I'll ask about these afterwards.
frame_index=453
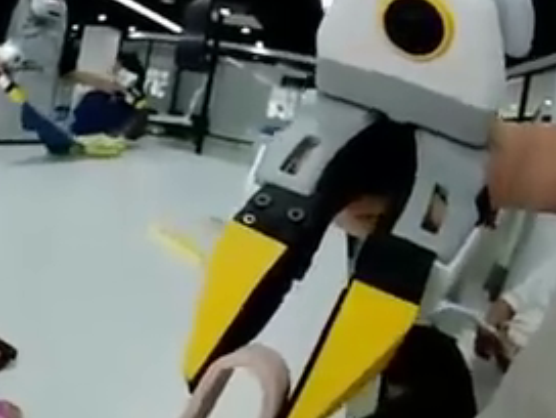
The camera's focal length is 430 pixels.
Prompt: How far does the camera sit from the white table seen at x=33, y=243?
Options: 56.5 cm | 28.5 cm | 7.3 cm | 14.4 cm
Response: 56.5 cm

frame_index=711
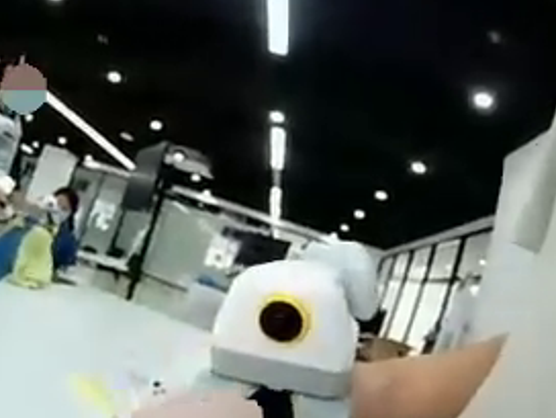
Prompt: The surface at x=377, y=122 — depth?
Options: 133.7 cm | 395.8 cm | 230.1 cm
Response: 395.8 cm

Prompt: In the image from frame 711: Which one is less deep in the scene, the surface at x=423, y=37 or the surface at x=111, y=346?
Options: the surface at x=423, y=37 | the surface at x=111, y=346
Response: the surface at x=111, y=346

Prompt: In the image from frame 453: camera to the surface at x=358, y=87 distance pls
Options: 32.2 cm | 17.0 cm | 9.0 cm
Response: 17.0 cm

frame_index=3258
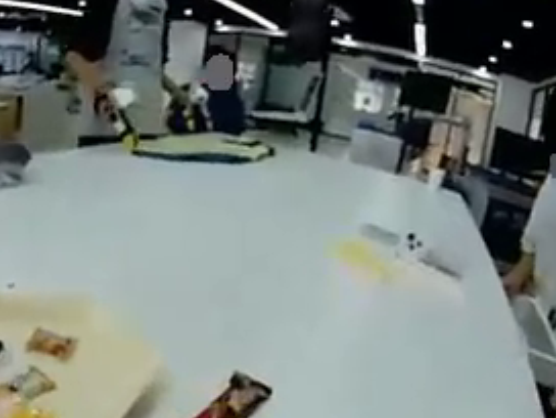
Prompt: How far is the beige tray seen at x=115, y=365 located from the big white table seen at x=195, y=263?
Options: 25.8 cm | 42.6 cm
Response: 25.8 cm

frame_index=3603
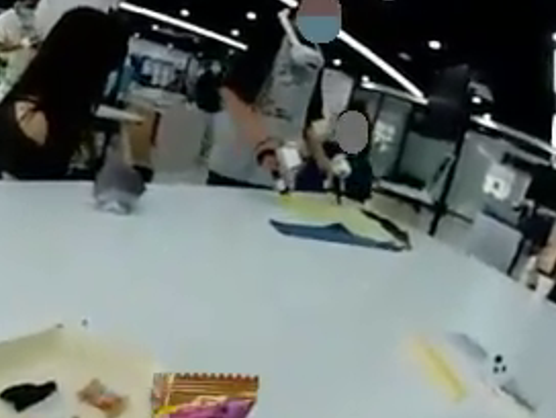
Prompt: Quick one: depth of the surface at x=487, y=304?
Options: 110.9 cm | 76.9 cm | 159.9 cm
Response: 110.9 cm

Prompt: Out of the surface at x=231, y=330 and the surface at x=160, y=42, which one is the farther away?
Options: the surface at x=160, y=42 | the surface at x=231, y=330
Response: the surface at x=160, y=42

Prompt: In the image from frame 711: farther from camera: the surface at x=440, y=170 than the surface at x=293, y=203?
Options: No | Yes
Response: No

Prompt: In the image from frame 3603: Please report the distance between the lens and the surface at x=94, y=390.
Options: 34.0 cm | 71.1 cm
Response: 34.0 cm

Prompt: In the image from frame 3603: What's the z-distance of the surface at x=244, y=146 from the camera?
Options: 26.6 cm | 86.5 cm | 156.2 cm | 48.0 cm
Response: 156.2 cm

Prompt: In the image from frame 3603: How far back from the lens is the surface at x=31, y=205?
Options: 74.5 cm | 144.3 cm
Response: 74.5 cm

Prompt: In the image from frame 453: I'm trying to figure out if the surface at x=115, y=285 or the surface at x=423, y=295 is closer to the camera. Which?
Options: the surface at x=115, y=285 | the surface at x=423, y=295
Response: the surface at x=423, y=295

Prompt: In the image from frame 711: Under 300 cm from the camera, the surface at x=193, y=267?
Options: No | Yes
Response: No

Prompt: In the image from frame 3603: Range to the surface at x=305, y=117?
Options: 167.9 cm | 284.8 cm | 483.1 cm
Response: 167.9 cm

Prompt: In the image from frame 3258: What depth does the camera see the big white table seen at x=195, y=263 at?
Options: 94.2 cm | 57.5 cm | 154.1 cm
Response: 57.5 cm

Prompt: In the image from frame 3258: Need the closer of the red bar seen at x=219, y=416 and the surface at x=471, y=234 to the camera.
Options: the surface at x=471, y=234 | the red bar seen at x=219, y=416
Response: the red bar seen at x=219, y=416

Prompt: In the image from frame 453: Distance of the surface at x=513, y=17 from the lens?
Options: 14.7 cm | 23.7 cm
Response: 14.7 cm

